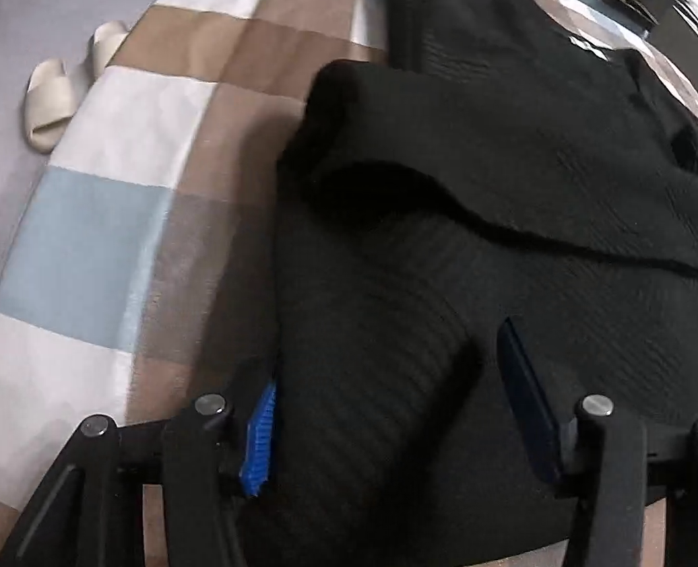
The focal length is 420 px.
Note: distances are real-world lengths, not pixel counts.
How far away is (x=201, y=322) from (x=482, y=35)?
0.277m

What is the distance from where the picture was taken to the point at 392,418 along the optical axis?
117 millimetres

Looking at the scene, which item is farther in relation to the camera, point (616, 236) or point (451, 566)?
point (616, 236)

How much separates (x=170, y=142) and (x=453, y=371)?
0.153 metres

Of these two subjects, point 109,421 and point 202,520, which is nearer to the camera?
point 202,520

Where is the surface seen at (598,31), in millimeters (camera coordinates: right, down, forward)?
(339, -342, 418)

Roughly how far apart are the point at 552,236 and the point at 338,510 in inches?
5.66

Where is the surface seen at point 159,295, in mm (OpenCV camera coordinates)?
(-72, 7, 147)

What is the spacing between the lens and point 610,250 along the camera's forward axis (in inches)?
7.17

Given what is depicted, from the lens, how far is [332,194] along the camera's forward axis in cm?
15.8

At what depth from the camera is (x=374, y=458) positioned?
112 millimetres

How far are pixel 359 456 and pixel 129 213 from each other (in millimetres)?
126

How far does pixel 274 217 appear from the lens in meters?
0.173

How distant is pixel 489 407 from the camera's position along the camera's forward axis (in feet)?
0.417

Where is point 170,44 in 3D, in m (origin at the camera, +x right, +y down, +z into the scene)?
(-0.108, -0.130, 0.193)

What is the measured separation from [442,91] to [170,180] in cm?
13.4

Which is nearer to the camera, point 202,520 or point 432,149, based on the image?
point 202,520

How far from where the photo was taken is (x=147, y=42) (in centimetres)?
18.9

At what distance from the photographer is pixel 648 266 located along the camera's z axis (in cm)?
19.3

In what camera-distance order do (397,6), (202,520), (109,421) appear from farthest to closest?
(397,6) > (109,421) > (202,520)

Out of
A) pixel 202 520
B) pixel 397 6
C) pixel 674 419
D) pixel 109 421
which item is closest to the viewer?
pixel 202 520

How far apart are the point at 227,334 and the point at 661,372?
0.668 ft

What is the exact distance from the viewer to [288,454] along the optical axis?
0.354ft
